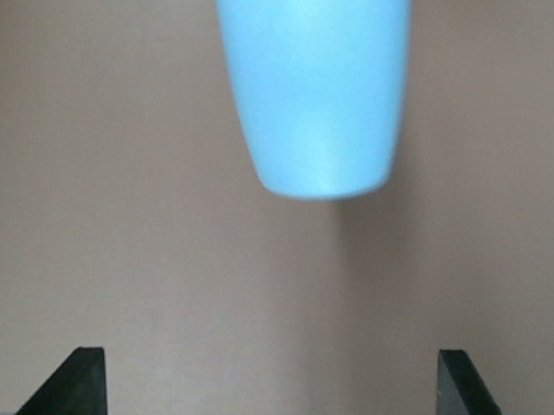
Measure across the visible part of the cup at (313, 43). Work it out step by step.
Actual size ≈ 9.2 cm
Edges: (225, 48), (408, 39)
Apparent size = sqrt((408 - 225)^2 + (48 - 39)^2) = 183 px
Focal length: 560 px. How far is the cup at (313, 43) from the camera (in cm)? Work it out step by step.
Depth = focal length * actual size / apparent size = 560 * 9.2 / 183 = 28.2 cm
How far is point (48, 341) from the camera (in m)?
0.496
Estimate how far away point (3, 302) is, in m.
0.505
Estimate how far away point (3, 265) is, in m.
0.517
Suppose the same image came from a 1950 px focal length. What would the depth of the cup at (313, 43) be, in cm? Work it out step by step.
Depth = focal length * actual size / apparent size = 1950 * 9.2 / 183 = 98.0 cm
